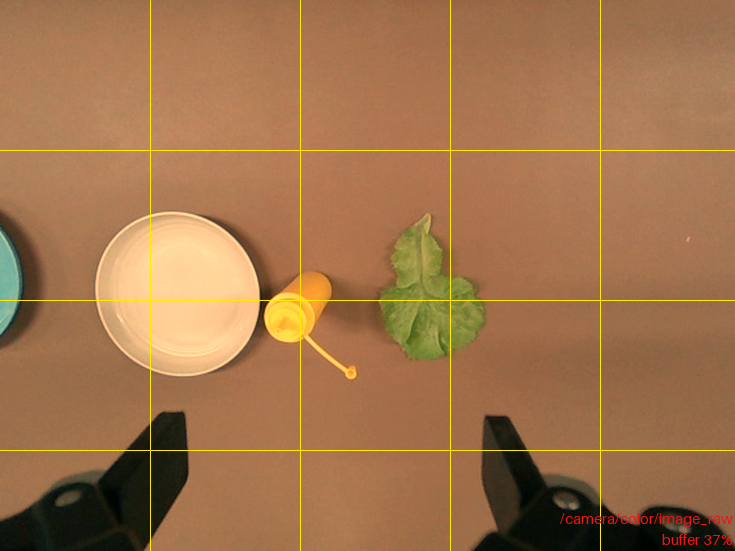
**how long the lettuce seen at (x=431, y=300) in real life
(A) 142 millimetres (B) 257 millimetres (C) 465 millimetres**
(A)

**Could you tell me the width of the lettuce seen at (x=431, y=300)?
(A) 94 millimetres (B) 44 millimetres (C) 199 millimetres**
(A)

